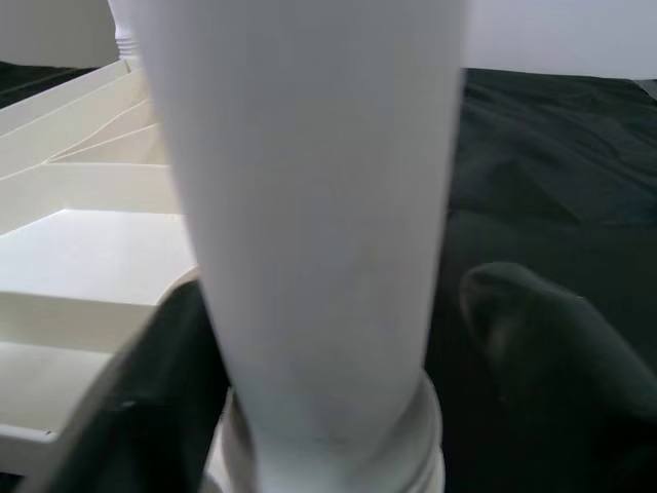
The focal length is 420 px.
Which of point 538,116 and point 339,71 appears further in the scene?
point 538,116

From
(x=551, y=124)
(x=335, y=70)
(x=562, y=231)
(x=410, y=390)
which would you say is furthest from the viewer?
(x=551, y=124)

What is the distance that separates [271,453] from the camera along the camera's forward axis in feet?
0.24

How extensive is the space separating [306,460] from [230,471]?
0.72 inches

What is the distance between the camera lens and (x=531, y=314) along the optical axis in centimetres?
7.4

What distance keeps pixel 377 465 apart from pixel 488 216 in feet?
0.69

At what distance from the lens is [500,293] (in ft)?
0.27

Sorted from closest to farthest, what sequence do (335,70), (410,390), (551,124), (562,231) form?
(335,70), (410,390), (562,231), (551,124)

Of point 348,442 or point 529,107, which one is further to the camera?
point 529,107

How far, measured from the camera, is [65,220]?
27.4 centimetres

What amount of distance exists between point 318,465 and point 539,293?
0.162ft

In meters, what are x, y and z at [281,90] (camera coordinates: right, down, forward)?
(-0.006, -0.018, 0.050)

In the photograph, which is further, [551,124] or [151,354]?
[551,124]

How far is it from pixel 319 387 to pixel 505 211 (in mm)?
227

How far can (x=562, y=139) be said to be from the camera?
1.147 feet

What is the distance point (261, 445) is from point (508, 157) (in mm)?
308

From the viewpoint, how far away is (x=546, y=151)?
1.081 ft

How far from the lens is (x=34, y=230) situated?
264 millimetres

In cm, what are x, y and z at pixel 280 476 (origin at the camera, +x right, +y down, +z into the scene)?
(-0.8, 4.2, 7.3)

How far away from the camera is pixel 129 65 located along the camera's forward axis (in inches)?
19.80

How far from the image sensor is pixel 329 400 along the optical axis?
6.3 cm

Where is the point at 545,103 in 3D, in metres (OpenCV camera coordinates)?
(0.226, -0.143, 0.429)
